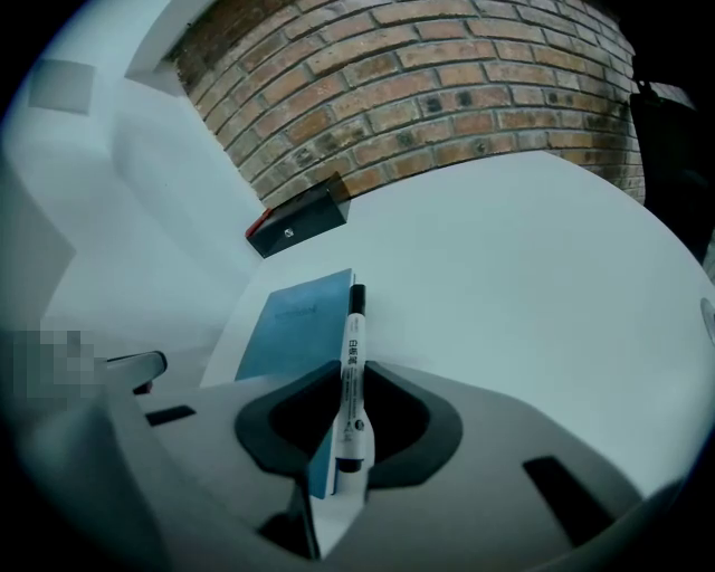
* **foreground pick, the spot at pixel 501,340 vs the spot at pixel 458,159:** The spot at pixel 501,340
* **the spot at pixel 307,274 vs the spot at pixel 308,312 closest:** The spot at pixel 308,312
* **further back: the spot at pixel 266,324 or the spot at pixel 444,259:** The spot at pixel 266,324
* **the spot at pixel 408,132 camera depth:** 299 mm
* **estimated 3D distance, the spot at pixel 307,274 to the spot at pixel 308,312:** 92 mm
